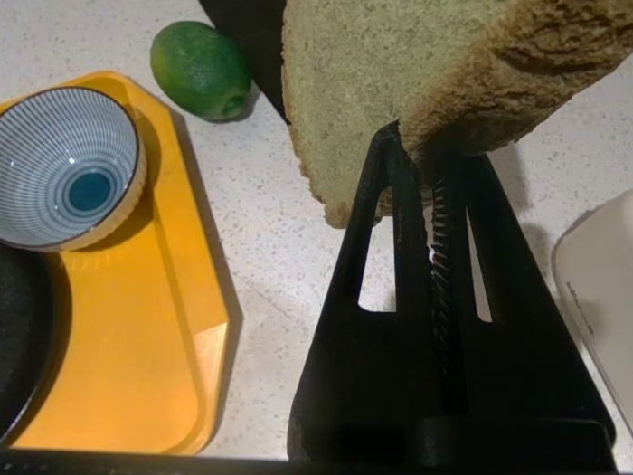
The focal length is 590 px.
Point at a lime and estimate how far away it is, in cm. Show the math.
Pixel: (197, 61)
Opposite edges: (153, 40), (246, 99)
Span in pixels = sqrt((246 - 153)^2 + (99 - 40)^2) = 110 px
Actual span ≈ 7.7 cm
Distance = focal length * actual span / span in pixels = 590 * 7.7 / 110 = 41.3 cm
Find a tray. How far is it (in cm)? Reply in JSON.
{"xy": [133, 397], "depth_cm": 37.1}
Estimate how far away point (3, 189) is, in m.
0.39
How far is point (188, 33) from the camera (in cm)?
41.7
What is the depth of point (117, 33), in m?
0.49
